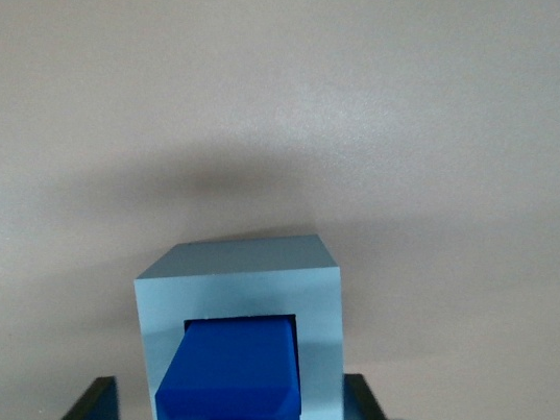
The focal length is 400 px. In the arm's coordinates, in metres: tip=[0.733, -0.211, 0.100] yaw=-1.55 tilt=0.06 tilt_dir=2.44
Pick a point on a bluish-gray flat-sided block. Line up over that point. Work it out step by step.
Bluish-gray flat-sided block: at (278, 276)
Spot straight below the gripper: (233, 374)
Gap right in the picture ≈ 0.018 m
Gap up in the picture ≈ 0.032 m
Picture right, in the arm's axes = (cos(yaw), sin(yaw)) = (cos(-1.55), sin(-1.55)) = (0.021, -1.000)
Picture up, in the arm's axes = (-sin(yaw), cos(yaw)) = (1.000, 0.021)
Move = gap right × picture right + gap up × picture up = 0.018 × (0.021, -1.000) + 0.032 × (1.000, 0.021) = (0.032, -0.017) m
New position = tip + move = (0.733, -0.211) + (0.032, -0.017) = (0.765, -0.228) m
Distance to move = √(0.032² + (-0.017)²) = 0.036 m
Lined up already (within 0.02 m)? 0.036 ≥ 0.02, so no
